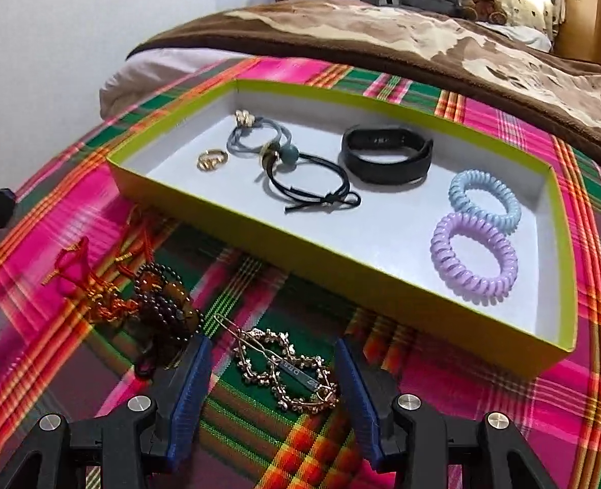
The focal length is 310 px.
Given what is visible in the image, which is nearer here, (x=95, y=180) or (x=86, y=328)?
(x=86, y=328)

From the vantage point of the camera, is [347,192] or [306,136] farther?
[306,136]

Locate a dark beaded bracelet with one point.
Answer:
(164,302)

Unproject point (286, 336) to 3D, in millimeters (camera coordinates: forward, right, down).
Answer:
(130, -6, 39)

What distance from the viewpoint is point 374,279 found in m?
0.12

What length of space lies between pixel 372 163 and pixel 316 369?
0.12 m

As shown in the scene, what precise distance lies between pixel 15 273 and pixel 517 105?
0.62m

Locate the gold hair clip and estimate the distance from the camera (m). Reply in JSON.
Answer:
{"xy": [285, 372], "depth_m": 0.121}

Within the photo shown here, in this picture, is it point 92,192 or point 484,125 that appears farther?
point 484,125

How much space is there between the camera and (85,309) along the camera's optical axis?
0.14 m

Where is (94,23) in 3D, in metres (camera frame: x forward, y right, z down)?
(0.924, -0.890, -1.039)

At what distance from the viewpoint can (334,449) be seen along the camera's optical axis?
9.9 cm

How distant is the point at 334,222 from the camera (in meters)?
0.17

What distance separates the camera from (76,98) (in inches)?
40.72

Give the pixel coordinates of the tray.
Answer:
[564, 248]

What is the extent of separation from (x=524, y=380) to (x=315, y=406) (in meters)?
0.10

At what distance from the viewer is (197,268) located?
0.515 feet

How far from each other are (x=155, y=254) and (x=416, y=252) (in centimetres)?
14.3

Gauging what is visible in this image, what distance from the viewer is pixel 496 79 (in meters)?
0.58

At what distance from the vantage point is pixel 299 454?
9.8cm

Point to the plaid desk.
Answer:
(532, 406)
